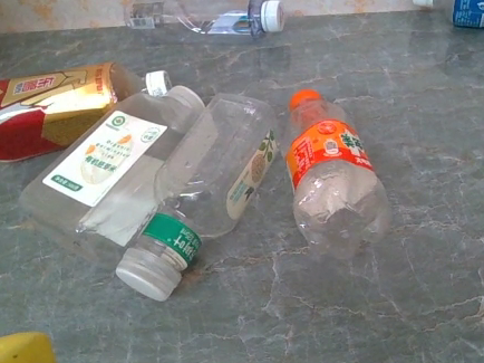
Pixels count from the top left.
To get the orange-label bottle located at (332, 163) over to the red-gold bottle located at (44, 108), would it have to go right or left in the image?
left

The flat white-label bottle located at (104, 175) stays put; if you carried the orange-label bottle located at (332, 163) there, would you move it right or left across the image?
left

On the screen, which way vertically is the flat white-label bottle located at (104, 175) from the red-gold bottle located at (44, 108)? Up or down?
down

